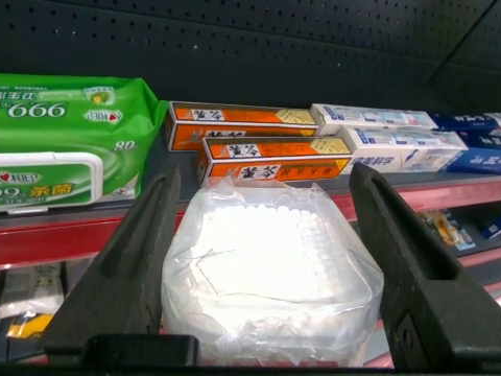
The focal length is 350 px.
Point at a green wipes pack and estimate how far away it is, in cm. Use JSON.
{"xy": [25, 142], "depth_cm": 23.2}
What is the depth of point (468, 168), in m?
0.537
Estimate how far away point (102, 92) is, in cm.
27.3
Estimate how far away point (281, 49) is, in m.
0.592
